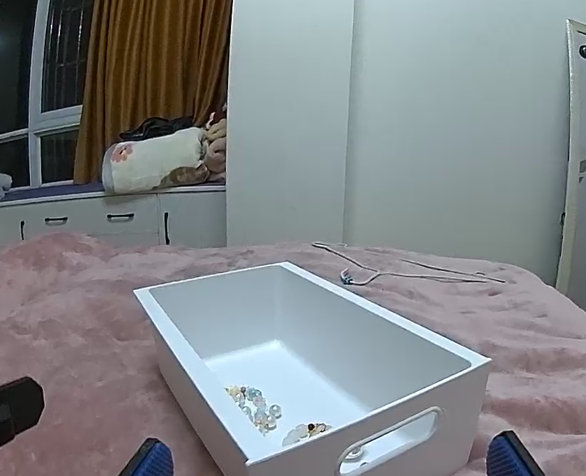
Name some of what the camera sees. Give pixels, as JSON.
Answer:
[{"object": "window bench", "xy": [88, 212]}, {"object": "thin cord", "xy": [400, 276]}]

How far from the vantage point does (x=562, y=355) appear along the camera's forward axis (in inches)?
15.75

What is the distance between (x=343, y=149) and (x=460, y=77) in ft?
1.589

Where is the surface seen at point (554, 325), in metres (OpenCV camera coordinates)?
(0.349, 0.105, 0.486)

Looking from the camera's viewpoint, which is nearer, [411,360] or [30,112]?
[411,360]

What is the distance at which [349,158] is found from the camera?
4.499 ft

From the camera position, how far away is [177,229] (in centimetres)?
173.9

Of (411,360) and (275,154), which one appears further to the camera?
(275,154)

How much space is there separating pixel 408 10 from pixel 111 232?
146.0 centimetres

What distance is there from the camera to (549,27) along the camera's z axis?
125.8 cm

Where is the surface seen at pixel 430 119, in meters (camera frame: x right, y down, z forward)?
(0.442, -0.410, 1.342)

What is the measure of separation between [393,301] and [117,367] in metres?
0.369

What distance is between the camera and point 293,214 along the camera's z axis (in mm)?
1385

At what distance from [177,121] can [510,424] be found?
1866mm

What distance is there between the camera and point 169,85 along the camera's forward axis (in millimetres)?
2153

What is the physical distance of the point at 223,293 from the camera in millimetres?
467

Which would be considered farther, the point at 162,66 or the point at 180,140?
the point at 162,66

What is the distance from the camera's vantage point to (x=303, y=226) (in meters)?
1.393
